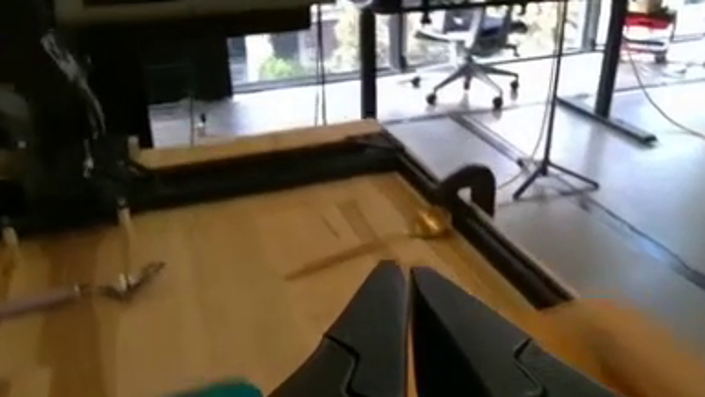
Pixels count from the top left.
Depth to point [455, 302], please. (in mm)

86

Point [455, 302] and point [370, 300]: distance? (in mm)

12

Estimate depth: point [484, 246]. (in mm)

556

Are the camera and point [405, 149] separated by more than 340 mm?

Yes.

i need the depth for point [370, 300]
(in mm)

86

